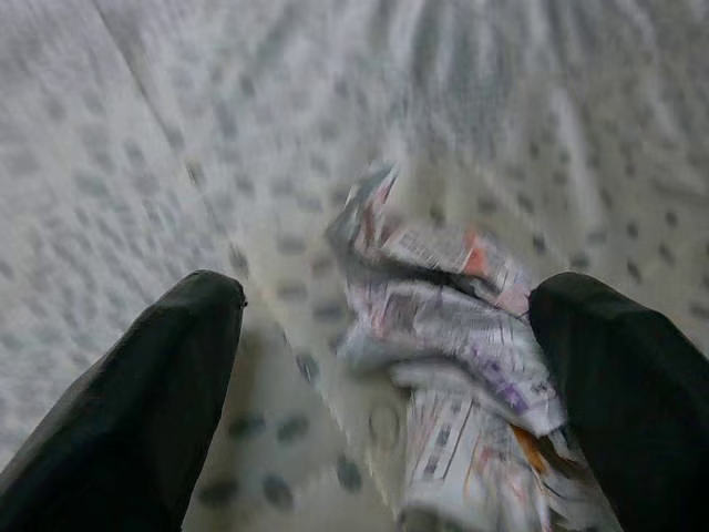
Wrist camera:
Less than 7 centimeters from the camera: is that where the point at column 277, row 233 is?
No.
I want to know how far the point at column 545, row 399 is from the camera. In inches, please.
Roughly 3.5 inches.
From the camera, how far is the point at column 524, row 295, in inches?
Roughly 4.5 inches.
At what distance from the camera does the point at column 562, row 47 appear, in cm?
Maybe 22.8 centimeters.
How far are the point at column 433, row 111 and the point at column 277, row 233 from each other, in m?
Roughly 0.086 meters in a straight line.
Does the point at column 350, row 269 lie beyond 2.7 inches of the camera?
Yes.
